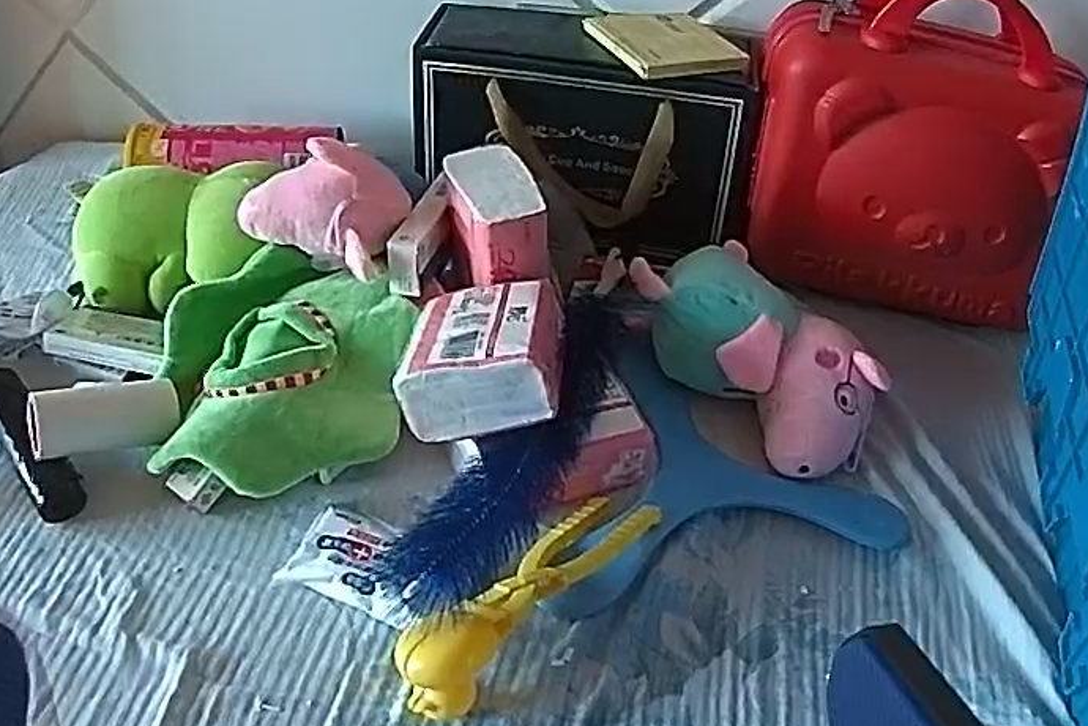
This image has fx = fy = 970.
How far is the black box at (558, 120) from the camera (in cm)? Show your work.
Real span ~ 28.9 cm
Edge pixels: (414, 71), (746, 184)
Span in the image = sqrt((746 - 414)**2 + (184 - 71)**2) = 351 px
Depth = focal length * real span / span in the image = 970 * 28.9 / 351 = 79.9 cm
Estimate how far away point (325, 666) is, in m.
0.543
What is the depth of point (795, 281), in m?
0.783
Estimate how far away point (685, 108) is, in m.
0.732
